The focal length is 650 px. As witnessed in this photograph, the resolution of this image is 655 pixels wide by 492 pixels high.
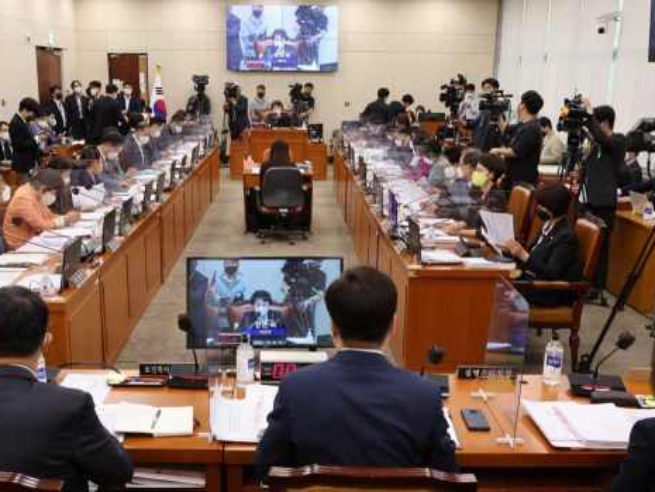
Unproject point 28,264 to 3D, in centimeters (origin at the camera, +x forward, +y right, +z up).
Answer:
(371, -172, -11)

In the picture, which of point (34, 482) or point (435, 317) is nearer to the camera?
point (34, 482)

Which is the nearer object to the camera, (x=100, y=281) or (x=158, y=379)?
(x=158, y=379)

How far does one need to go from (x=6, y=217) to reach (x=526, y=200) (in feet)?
12.3

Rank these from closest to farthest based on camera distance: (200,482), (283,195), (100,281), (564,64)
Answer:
1. (200,482)
2. (100,281)
3. (283,195)
4. (564,64)

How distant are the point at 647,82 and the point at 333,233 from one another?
4100mm

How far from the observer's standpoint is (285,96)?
549 inches

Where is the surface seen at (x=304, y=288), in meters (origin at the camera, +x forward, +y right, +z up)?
(2.89, -0.10, -0.19)

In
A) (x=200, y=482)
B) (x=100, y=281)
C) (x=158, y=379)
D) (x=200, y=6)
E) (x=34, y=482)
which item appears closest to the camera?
(x=34, y=482)

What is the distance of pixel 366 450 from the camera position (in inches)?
60.2

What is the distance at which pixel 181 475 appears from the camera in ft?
6.68

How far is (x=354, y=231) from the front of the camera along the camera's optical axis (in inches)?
287

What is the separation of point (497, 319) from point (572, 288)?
1811mm

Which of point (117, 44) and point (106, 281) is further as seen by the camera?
point (117, 44)

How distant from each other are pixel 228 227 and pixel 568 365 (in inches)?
191

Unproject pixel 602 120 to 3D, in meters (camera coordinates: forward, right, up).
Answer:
(5.62, 2.37, 1.08)

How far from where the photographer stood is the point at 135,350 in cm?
438

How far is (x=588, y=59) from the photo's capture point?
9.36m

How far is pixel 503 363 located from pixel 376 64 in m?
12.5

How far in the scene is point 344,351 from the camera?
1.58m

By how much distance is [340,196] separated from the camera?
30.7 feet

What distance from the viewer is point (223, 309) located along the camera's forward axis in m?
2.80

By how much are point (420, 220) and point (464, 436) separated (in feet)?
8.85
